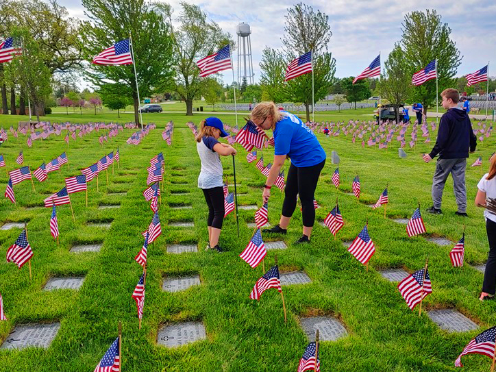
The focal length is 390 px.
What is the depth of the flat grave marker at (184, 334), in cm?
297.9
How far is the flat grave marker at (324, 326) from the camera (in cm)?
305.7
